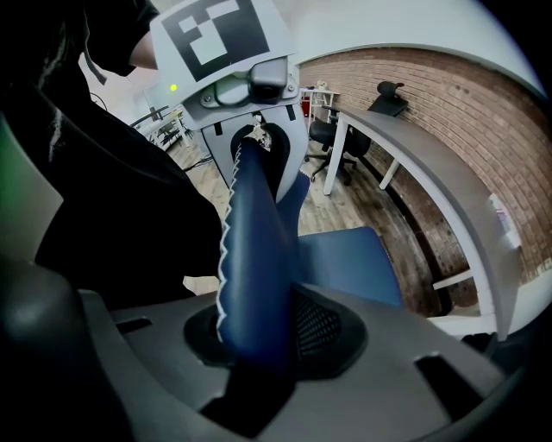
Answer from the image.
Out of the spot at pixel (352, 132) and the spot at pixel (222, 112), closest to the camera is the spot at pixel (222, 112).
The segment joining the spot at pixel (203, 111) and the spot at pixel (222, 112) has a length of 1.8 cm.
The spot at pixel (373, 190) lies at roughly 114.4 cm from the camera.
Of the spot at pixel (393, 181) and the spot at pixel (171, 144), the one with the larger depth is the spot at pixel (171, 144).
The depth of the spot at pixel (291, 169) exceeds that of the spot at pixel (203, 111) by 5.5 cm.
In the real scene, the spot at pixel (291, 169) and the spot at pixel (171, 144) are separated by 368.0 cm, point to point.
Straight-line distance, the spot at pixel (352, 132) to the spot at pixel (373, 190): 62.3 cm.
